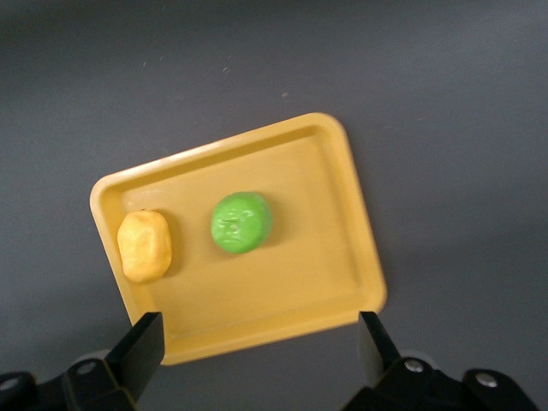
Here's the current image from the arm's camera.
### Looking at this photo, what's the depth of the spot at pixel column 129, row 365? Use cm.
11.8 centimeters

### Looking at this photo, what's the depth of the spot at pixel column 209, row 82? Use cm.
41.7 centimeters

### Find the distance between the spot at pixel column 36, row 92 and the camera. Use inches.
16.9 inches

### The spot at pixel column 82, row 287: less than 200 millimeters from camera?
no

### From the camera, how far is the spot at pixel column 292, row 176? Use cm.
42.4 centimeters

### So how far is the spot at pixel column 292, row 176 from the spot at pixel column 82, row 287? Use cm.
33.0 centimeters

